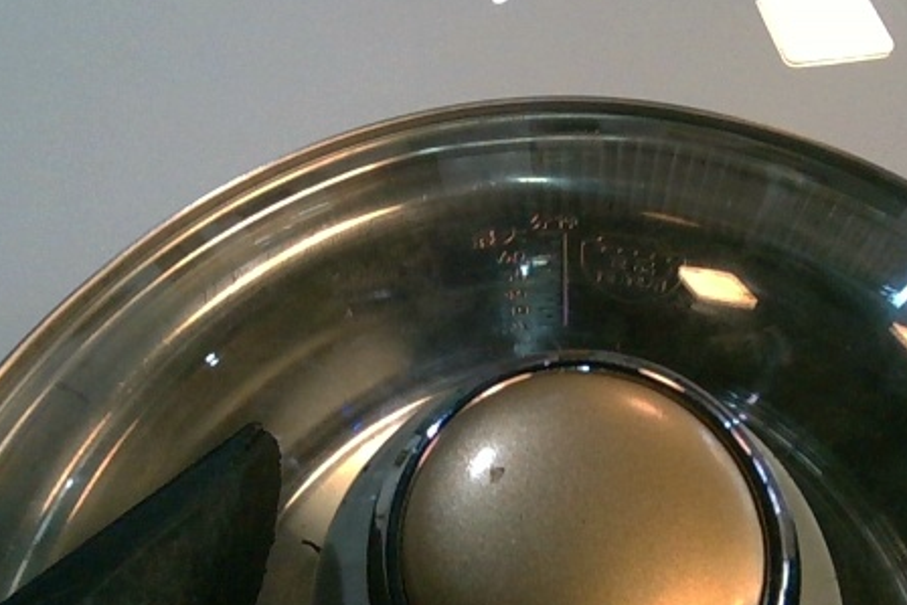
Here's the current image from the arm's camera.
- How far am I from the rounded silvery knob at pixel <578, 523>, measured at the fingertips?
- 1.8 centimetres
